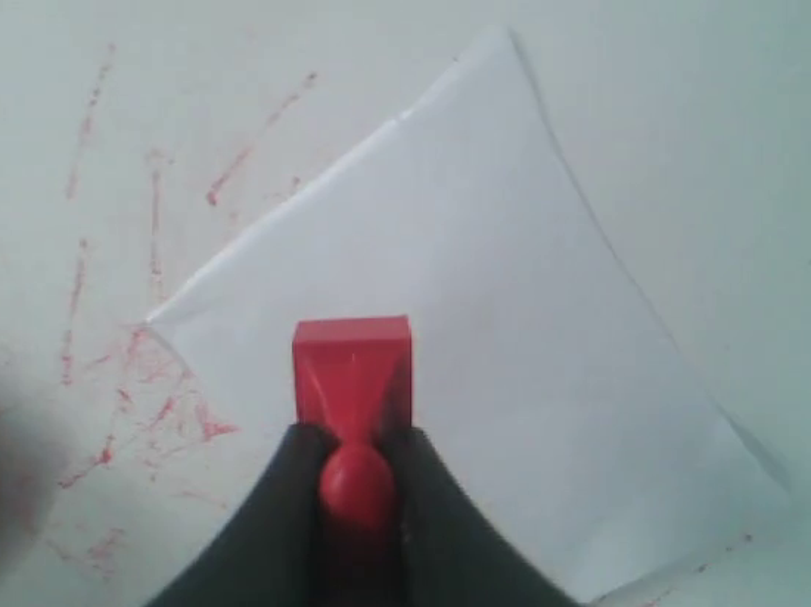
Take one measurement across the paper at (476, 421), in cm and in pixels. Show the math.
Actual span ≈ 12.8 cm
Opposite edges: (326, 174), (584, 600)
Span in pixels = √((584 − 326)² + (600 − 174)²) = 498 px
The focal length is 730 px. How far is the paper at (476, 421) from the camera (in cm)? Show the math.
Distance = focal length × actual span / span in pixels = 730 × 12.8 / 498 = 18.8 cm
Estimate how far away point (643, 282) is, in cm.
17.2
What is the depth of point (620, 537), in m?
0.186
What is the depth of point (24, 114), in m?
0.172
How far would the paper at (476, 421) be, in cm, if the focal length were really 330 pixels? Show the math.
Distance = focal length × actual span / span in pixels = 330 × 12.8 / 498 = 8.5 cm
